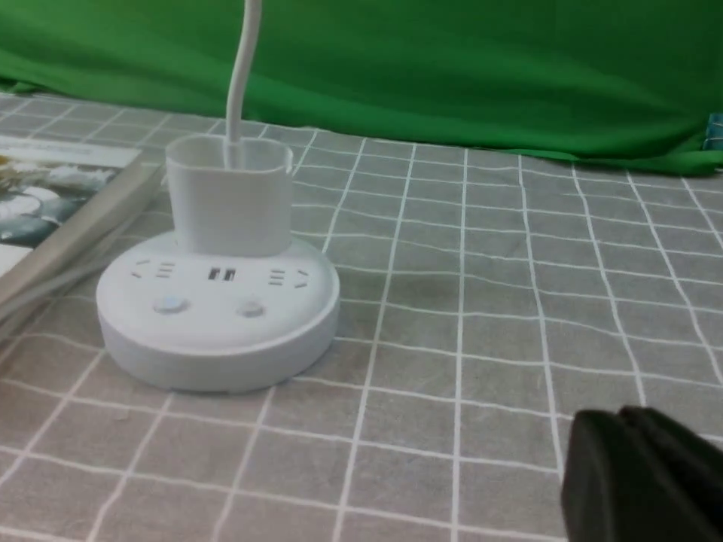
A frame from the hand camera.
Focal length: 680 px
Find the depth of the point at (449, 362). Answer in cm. 37 cm.
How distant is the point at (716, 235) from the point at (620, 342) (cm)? 18 cm.
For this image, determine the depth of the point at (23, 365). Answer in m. 0.34 m.
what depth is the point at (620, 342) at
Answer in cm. 39 cm.
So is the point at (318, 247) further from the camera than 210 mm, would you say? Yes.
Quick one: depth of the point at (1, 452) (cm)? 30 cm.
